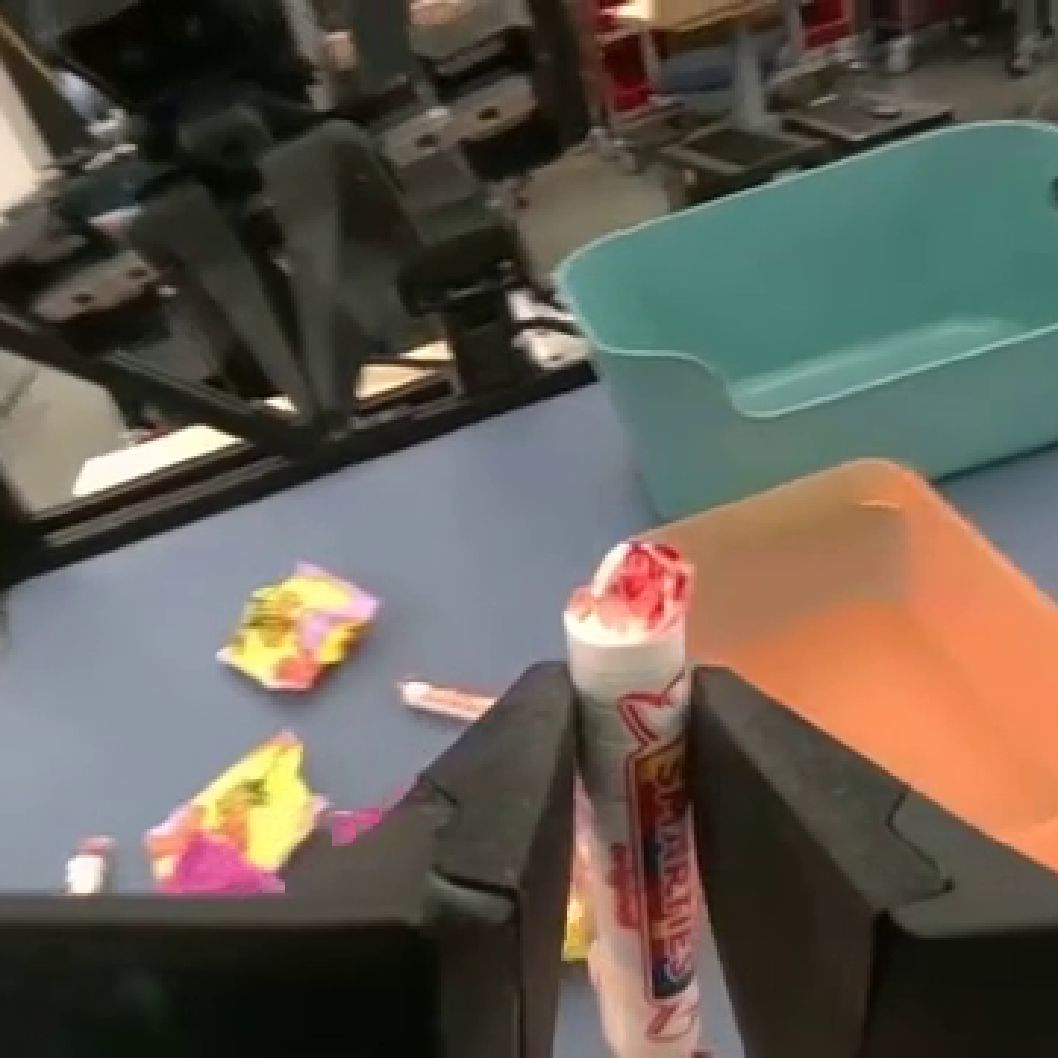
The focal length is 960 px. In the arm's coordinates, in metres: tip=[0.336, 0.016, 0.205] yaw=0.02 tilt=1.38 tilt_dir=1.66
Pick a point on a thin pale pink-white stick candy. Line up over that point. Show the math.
Thin pale pink-white stick candy: pixel (630, 780)
Where the gripper would land: (642, 695)
Error right in the picture: about -0.002 m
Error up in the picture: about -0.013 m
Picture right, in the arm's axes = (cos(yaw), sin(yaw)) = (cos(0.02), sin(0.02)) = (1.000, 0.020)
Picture up, in the arm's axes = (-sin(yaw), cos(yaw)) = (-0.020, 1.000)
Move = error right * picture right + error up * picture up = -0.002 * (1.000, 0.020) + (-0.013) * (-0.020, 1.000) = (-0.002, -0.013) m
Target = tip + move = (0.336, 0.016) + (-0.002, -0.013) = (0.334, 0.003) m
Distance to move = sqrt((-0.002)^2 + (-0.013)^2) = 0.013 m
Already lined up (within 0.02 m)? 0.013 < 0.02, so yes
